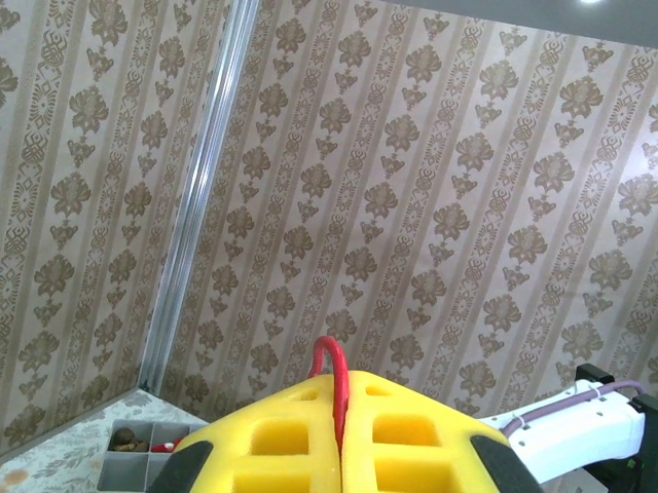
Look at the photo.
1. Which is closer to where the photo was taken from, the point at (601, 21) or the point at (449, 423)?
point at (449, 423)
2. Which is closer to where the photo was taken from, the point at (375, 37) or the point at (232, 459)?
point at (232, 459)
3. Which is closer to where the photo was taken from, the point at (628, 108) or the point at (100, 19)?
point at (100, 19)
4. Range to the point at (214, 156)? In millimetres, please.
877
